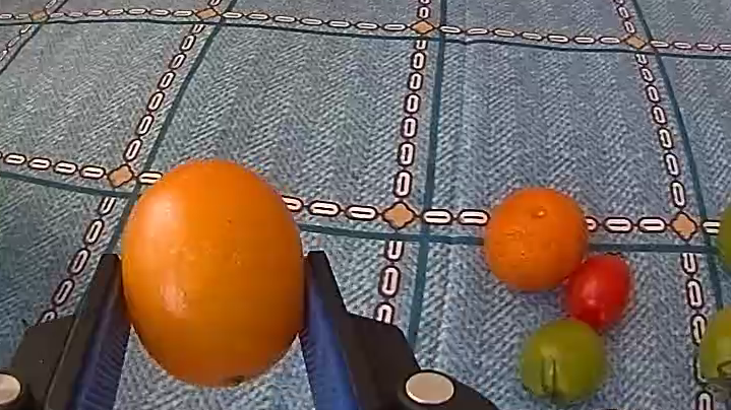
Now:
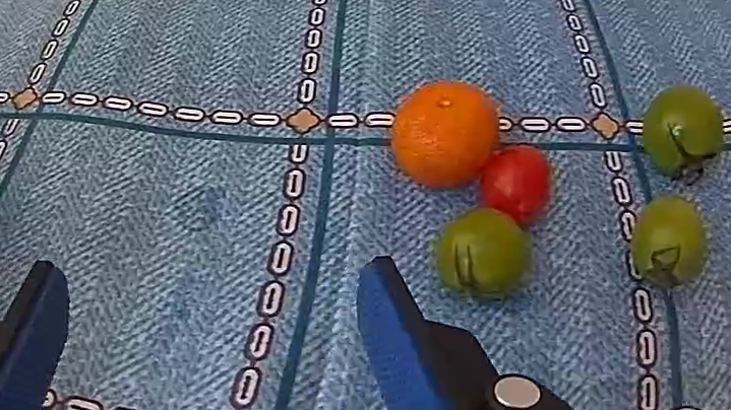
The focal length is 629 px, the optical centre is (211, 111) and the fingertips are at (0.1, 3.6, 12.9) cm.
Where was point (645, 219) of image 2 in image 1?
[714, 326]
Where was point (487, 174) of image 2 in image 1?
[573, 282]
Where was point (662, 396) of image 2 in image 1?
out of view
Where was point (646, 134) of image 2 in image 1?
[721, 236]
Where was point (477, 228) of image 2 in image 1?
[562, 339]
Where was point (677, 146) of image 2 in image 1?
out of view
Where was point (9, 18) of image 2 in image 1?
[101, 86]
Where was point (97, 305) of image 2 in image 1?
[197, 397]
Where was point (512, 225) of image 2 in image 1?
[593, 335]
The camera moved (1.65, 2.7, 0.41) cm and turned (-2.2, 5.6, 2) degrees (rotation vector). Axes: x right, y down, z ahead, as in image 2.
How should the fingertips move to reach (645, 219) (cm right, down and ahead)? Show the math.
Match in image 1: (714, 326)
Lens distortion: too large to triangulate
Depth: about 16.5 cm
Right of the camera: about 14.0 cm
Down from the camera: about 3.5 cm
Offset = (right, down, depth) - fingertips = (14.0, 3.5, 16.5) - (0.1, 3.6, 12.9) = (13.9, -0.1, 3.6) cm
Between the fingers? no
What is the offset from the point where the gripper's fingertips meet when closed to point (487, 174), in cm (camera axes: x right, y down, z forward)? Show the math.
Match in image 1: (573, 282)
Lens distortion: too large to triangulate
Depth: about 19.5 cm
Right of the camera: about 9.2 cm
Down from the camera: about 2.1 cm
Offset = (right, down, depth) - fingertips = (9.2, 2.1, 19.5) - (0.1, 3.6, 12.9) = (9.1, -1.5, 6.6) cm
Between the fingers? no
